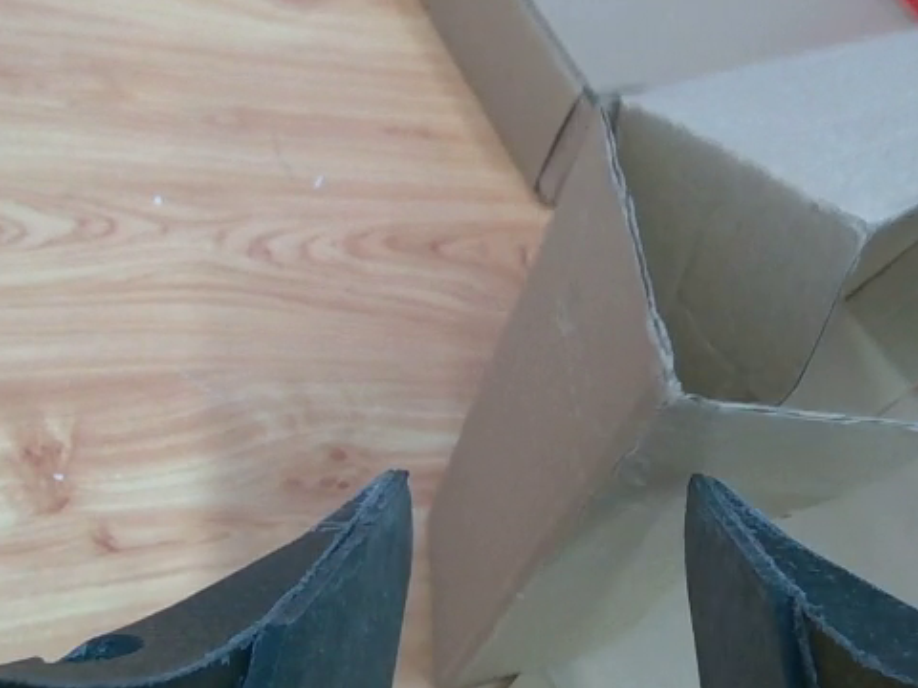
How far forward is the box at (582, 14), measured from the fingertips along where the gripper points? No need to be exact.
29 centimeters
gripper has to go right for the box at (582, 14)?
yes
